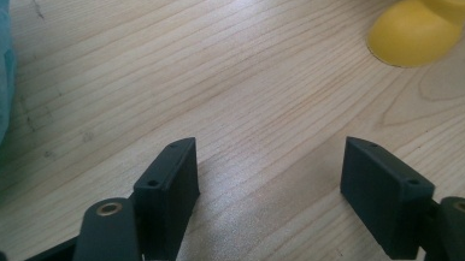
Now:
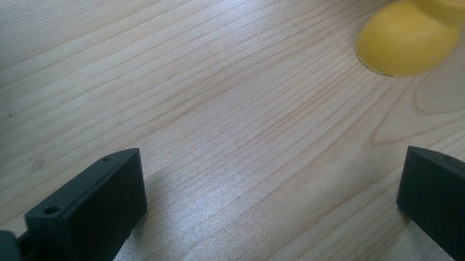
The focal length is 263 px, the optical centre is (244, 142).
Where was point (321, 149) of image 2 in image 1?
[336, 128]
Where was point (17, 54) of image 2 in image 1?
[62, 41]
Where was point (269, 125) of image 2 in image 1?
[290, 107]
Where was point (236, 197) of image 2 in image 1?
[263, 168]
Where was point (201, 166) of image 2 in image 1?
[232, 141]
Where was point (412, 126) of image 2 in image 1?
[417, 111]
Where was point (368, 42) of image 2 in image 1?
[379, 36]
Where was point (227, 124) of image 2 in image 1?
[253, 105]
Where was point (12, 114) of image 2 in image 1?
[62, 94]
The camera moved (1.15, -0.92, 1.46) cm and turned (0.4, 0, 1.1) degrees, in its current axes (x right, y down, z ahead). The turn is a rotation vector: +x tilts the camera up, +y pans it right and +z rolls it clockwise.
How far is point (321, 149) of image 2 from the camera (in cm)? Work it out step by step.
In image 1: (336, 128)
Lens distortion: small
With the camera's turn undone = (336, 128) rotated by (-0.4, 0, -1.1) degrees = (336, 128)
Parallax in y = 128 - 149 = -21 px
Pixels from centre = 128 - 142 = -14 px
Depth = (focal length * move down - pixels from centre * move ahead) / parallax = (263 * (-0.92) - (-14) * 1.46) / (-21) = (-241.96 - (-20.44)) / (-21) = -221.52 / (-21) = 10.5 cm
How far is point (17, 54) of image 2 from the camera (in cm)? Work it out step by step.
In image 1: (62, 41)
Lens distortion: small
With the camera's turn undone = (62, 41) rotated by (-0.4, 0, -1.1) degrees = (61, 47)
Parallax in x = 61 - 17 = 44 px
Pixels from centre = 61 - 244 = -183 px
Depth = (focal length * move right - pixels from centre * move ahead) / parallax = (263 * 1.15 - (-183) * 1.46) / 44 = (302.45 - (-267.18)) / 44 = 569.63 / 44 = 12.9 cm
